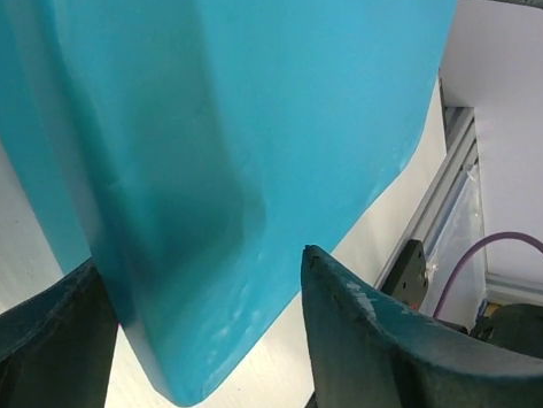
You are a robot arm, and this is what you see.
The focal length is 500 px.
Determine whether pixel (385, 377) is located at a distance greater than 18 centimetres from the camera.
no
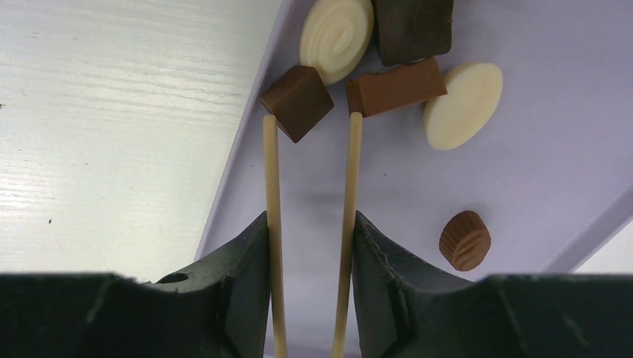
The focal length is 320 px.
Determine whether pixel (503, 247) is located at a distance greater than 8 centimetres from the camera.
yes
